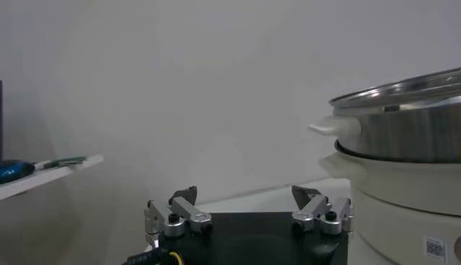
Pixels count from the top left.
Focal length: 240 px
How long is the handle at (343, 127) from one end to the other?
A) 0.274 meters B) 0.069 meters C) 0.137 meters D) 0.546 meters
B

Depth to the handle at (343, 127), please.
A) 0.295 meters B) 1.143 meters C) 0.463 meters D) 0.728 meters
A

